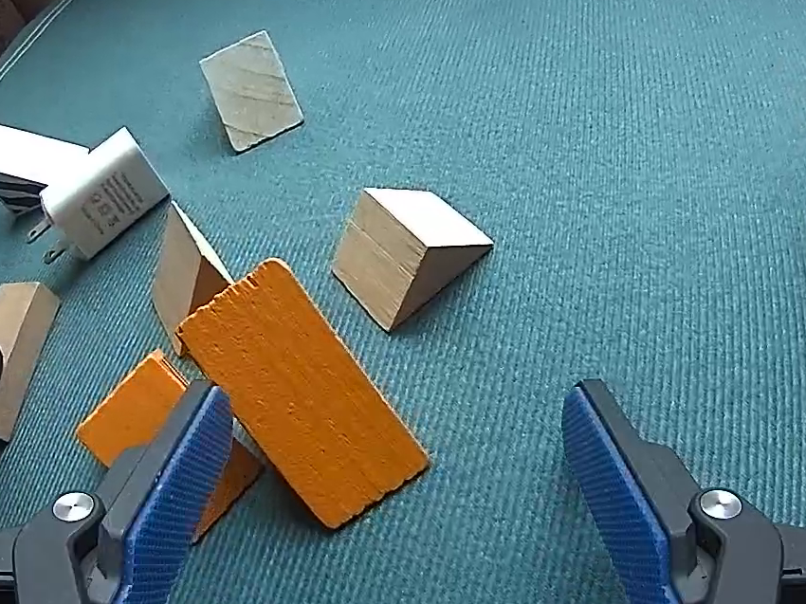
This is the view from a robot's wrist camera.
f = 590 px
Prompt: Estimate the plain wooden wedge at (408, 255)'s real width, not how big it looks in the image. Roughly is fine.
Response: about 0.04 meters

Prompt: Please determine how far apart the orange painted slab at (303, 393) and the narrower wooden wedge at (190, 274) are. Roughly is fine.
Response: about 0.06 meters

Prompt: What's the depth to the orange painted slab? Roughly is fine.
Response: about 0.12 meters

